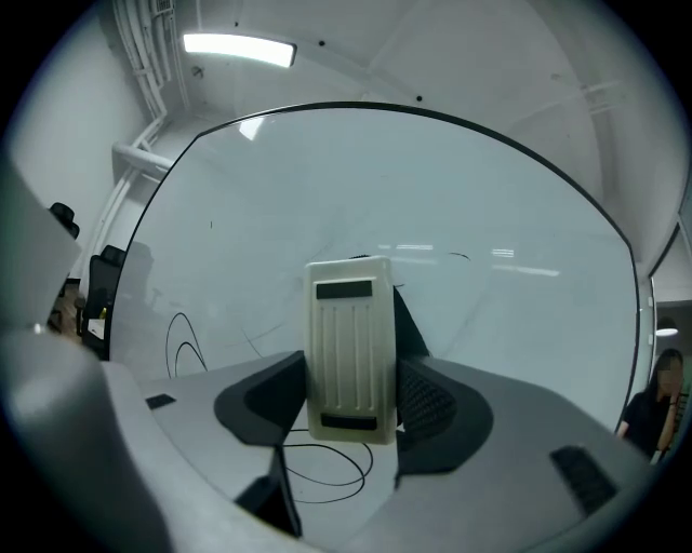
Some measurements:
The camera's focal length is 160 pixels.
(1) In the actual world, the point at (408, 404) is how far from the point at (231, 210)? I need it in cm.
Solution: 23.3 cm
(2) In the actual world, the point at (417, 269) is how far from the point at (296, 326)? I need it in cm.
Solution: 9.8 cm
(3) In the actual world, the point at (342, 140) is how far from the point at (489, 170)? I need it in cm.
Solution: 17.7 cm
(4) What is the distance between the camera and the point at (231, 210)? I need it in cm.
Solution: 15.6 cm
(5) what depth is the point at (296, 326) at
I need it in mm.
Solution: 115 mm
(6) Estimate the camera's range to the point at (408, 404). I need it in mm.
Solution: 64 mm
